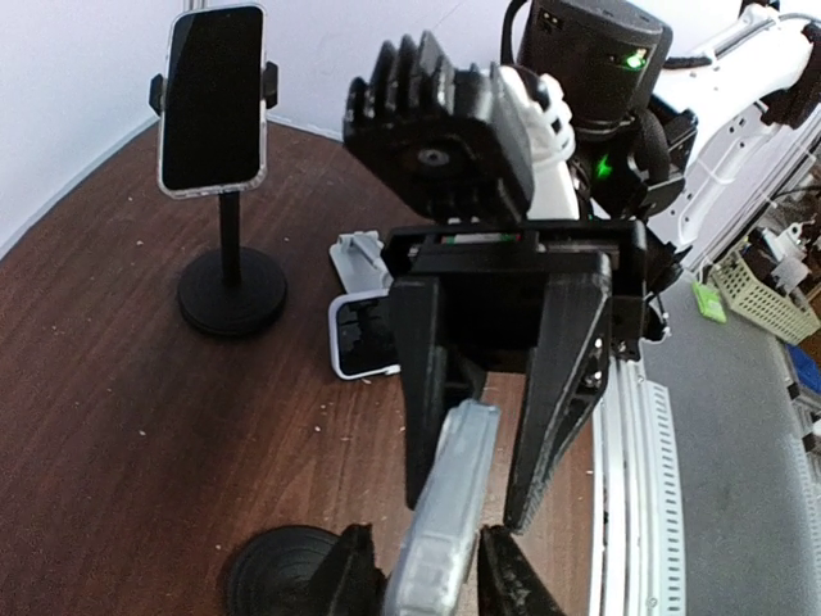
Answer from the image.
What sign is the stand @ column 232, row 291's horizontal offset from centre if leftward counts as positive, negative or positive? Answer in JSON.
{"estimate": "positive"}

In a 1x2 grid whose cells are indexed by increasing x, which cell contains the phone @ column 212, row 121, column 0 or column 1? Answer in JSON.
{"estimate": "column 0"}

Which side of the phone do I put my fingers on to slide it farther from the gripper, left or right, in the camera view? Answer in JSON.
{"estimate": "right"}

